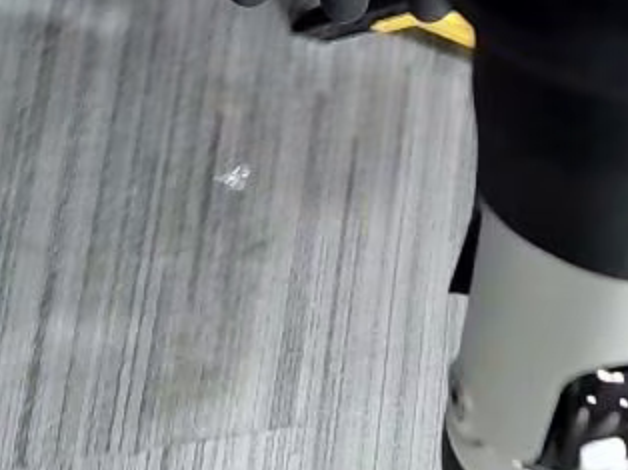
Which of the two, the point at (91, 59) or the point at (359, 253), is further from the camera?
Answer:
The point at (359, 253).
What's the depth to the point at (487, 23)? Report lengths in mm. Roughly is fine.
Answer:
58 mm.
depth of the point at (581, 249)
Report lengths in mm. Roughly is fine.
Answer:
78 mm.
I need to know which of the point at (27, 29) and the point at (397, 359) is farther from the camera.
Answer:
The point at (397, 359).
